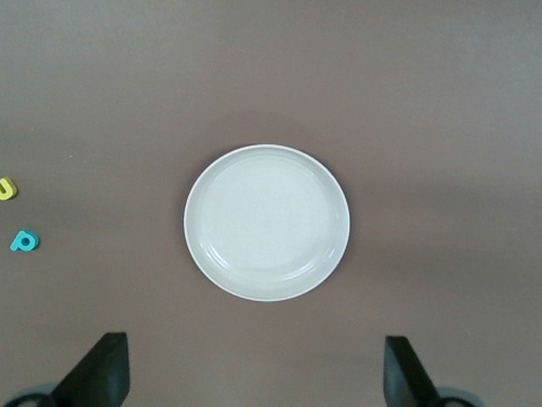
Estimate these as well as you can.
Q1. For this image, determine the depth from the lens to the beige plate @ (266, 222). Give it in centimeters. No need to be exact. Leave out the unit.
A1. 54

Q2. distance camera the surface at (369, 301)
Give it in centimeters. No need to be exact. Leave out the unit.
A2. 57

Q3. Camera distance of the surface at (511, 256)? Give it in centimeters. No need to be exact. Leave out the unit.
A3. 55

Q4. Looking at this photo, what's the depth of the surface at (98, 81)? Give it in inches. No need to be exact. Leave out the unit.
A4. 20

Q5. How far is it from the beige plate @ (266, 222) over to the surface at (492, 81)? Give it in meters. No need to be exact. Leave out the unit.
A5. 0.32

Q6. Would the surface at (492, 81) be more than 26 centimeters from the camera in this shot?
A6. yes

